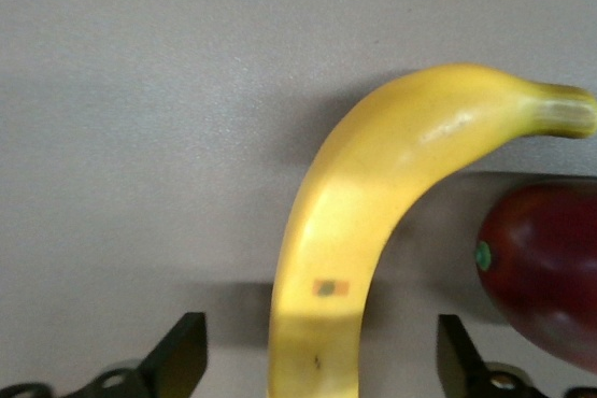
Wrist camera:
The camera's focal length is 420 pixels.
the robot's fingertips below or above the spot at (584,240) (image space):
below
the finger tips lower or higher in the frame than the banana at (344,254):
lower
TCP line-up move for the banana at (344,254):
9 mm to the right; 41 mm up
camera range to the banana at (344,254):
134 mm
